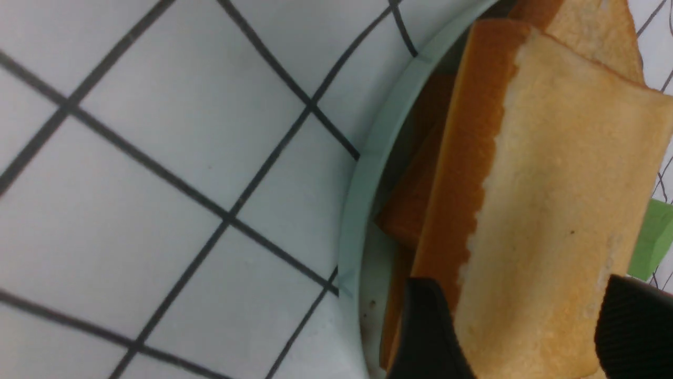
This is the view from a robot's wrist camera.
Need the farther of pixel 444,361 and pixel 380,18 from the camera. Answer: pixel 380,18
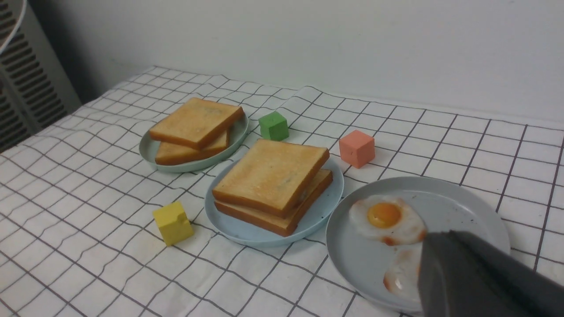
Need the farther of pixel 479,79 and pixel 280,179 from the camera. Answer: pixel 479,79
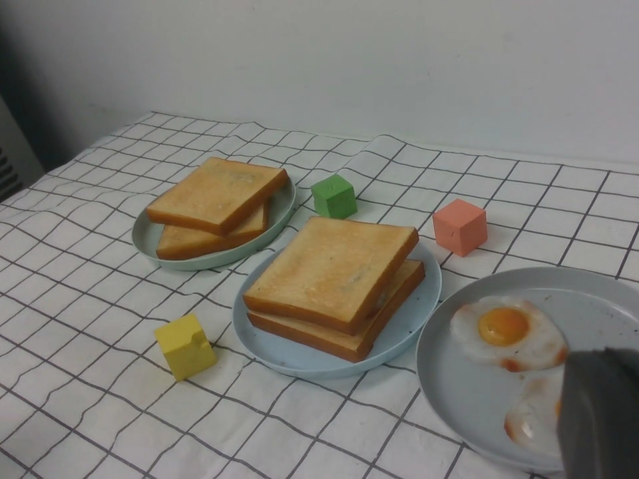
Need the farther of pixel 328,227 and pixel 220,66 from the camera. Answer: pixel 220,66
